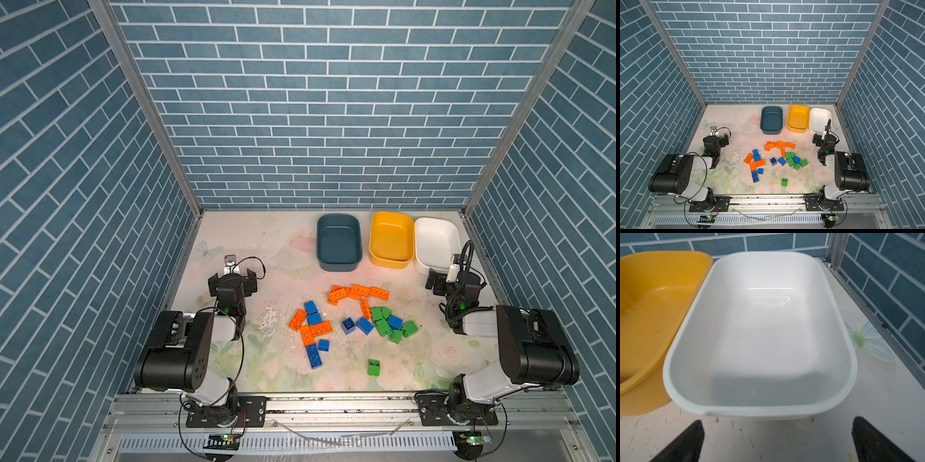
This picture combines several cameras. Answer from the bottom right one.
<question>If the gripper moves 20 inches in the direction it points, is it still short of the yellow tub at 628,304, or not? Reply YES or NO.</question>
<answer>NO.</answer>
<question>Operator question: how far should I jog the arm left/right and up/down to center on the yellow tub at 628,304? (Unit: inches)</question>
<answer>It needs 9.7 inches left and 0.9 inches up.</answer>
